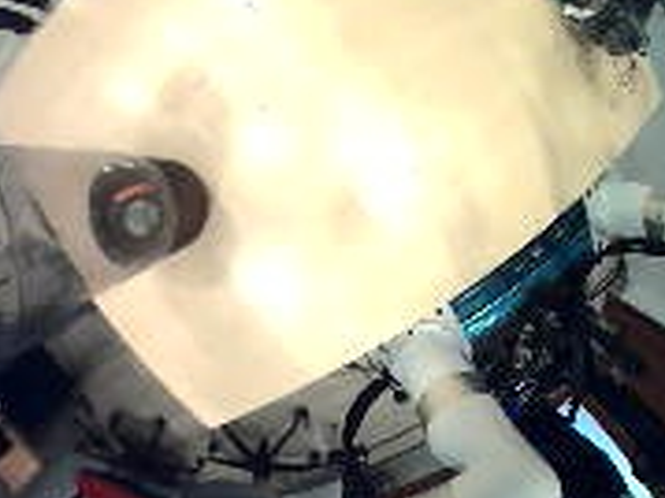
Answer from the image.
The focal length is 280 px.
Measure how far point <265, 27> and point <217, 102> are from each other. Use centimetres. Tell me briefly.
The distance separating point <265, 27> and point <217, 102> is roughly 11.2 cm.
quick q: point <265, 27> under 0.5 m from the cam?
yes
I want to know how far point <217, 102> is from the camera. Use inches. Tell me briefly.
The distance between the lens and point <217, 102> is 11.7 in.
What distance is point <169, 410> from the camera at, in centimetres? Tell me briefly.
Point <169, 410> appears at a camera distance of 123.2 cm.
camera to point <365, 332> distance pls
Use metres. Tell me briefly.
The estimated depth of point <365, 332> from the camera is 0.378 m.
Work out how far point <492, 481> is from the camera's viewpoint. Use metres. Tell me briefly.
The camera is separated from point <492, 481> by 0.180 m.
